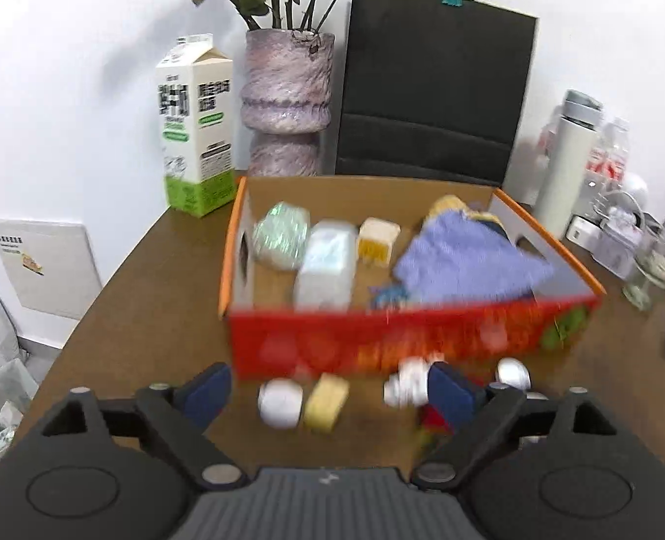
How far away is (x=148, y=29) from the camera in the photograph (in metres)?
0.48

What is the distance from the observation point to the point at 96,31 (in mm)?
468

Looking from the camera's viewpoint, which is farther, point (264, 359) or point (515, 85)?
point (515, 85)

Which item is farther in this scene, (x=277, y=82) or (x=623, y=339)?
(x=277, y=82)

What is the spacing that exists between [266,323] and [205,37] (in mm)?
348

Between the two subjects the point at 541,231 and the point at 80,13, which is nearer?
the point at 541,231

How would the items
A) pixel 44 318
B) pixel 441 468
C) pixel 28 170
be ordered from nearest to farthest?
pixel 441 468 < pixel 28 170 < pixel 44 318

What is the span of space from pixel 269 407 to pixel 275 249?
6.40 inches

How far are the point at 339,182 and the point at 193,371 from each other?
0.859 feet

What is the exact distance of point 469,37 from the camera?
39.3 centimetres

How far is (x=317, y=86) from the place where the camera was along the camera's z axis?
44.9cm

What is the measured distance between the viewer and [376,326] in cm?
23.3

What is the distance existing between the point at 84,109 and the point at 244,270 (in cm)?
58.6

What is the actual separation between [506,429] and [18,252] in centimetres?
116.0

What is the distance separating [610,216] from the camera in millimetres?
567

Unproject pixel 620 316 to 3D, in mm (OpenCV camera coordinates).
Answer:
(368, 57, 359)

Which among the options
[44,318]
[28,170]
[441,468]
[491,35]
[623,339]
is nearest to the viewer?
[441,468]

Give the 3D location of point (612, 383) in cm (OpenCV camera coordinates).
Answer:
(27.7, 11.0, 27.0)

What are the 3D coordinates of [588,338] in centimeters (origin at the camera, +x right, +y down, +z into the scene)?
(27.8, 7.3, 32.2)

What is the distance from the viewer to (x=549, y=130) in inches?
21.21

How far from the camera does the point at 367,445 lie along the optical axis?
0.729 ft

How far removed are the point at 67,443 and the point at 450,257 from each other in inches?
12.76

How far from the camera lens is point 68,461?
0.164 feet
